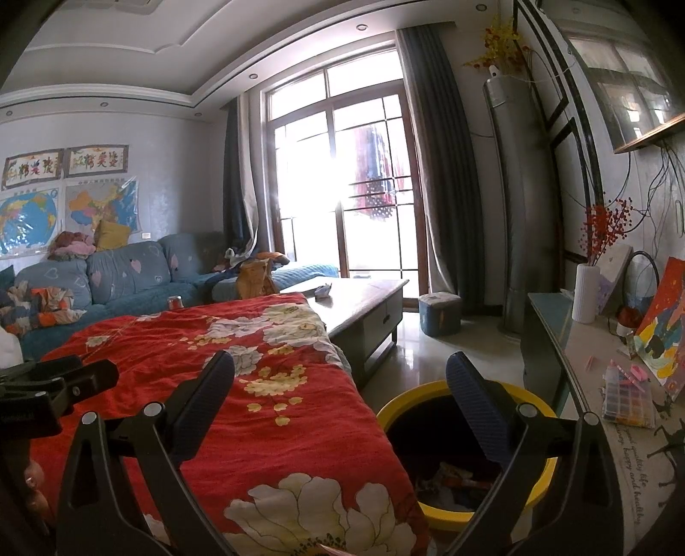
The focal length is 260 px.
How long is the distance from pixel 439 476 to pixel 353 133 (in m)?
2.715

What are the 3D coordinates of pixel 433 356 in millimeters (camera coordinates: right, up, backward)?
(554, -443, -1460)

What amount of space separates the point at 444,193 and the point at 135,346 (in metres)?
1.946

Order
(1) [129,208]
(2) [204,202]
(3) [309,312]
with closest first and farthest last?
(3) [309,312], (1) [129,208], (2) [204,202]

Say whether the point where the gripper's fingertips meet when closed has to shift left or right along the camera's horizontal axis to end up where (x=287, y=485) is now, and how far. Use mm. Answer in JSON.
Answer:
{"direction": "left", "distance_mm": 45}

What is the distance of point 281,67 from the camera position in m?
2.095

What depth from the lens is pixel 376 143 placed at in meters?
2.276

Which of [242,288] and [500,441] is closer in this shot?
[500,441]

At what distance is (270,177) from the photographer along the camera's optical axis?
9.185ft

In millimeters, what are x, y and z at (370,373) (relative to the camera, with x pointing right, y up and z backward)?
(154, -474, -1296)

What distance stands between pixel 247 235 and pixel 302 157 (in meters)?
1.047

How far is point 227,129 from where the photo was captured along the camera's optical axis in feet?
8.634

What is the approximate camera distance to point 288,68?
2.190m

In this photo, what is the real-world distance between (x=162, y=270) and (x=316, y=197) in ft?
6.083

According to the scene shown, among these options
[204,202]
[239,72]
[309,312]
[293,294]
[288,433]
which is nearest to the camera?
[288,433]

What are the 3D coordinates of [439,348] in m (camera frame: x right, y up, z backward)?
(0.623, -0.418, -1.534)

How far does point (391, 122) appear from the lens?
2.133 m

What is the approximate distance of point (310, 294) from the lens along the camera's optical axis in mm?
1452

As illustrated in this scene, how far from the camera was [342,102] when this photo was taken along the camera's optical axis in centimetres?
225.8

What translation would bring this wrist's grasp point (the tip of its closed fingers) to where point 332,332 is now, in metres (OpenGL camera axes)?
(-0.032, -0.147, -0.802)

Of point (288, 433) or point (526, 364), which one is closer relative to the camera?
point (288, 433)

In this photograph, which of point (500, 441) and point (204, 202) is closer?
point (500, 441)

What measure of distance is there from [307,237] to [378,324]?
5.790 ft

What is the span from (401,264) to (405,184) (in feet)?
2.466

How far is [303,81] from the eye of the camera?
7.893 ft

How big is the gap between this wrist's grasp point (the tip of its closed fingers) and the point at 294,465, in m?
0.143

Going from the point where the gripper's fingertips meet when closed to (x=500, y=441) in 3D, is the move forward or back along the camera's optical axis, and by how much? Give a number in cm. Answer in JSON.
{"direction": "back", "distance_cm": 6.8}
